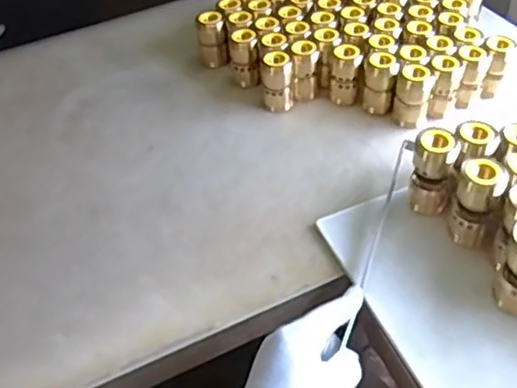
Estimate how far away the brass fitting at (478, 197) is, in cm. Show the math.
Edge pixels: (490, 159), (459, 246)
Actual size ≈ 8.9 cm
Size in the image = √((490 − 459)² + (246 − 159)²) = 92 px
Focal length ≈ 610 px
Depth = focal length × actual size ÷ size in the image = 610 × 8.9 ÷ 92 = 59.0 cm
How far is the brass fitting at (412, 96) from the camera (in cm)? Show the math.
Edge pixels: (418, 64), (405, 128)
Actual size ≈ 8.1 cm
Size in the image = √((418 − 405)² + (128 − 64)²) = 65 px
Depth = focal length × actual size ÷ size in the image = 610 × 8.1 ÷ 65 = 76.0 cm
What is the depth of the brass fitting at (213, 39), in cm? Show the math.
Edge pixels: (208, 10), (215, 68)
Actual size ≈ 8.4 cm
Size in the image = √((215 − 208)² + (68 − 10)²) = 58 px
Depth = focal length × actual size ÷ size in the image = 610 × 8.4 ÷ 58 = 88.3 cm
